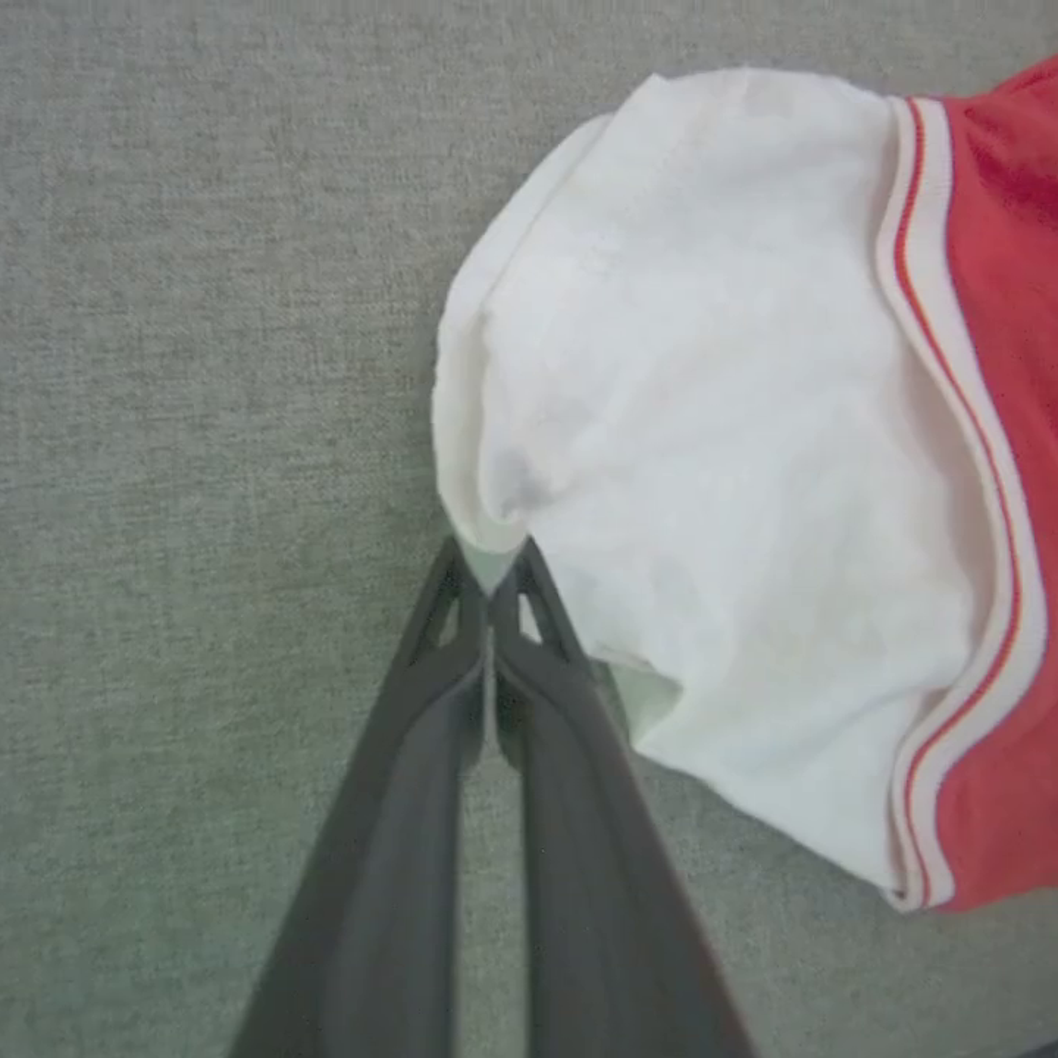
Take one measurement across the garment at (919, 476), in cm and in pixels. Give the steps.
True span ≈ 16.1 cm
Opposite edges: (919, 99), (919, 905)
Span in pixels = 905 - 99 = 806 px
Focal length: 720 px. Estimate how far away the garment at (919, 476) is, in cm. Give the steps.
Depth = focal length × true span / span in pixels = 720 × 16.1 / 806 = 14.4 cm
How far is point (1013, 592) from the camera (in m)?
0.127
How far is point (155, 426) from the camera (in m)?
0.125
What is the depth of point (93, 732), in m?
0.116
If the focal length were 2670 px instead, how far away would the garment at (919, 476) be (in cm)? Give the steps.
Depth = focal length × true span / span in pixels = 2670 × 16.1 / 806 = 53.3 cm
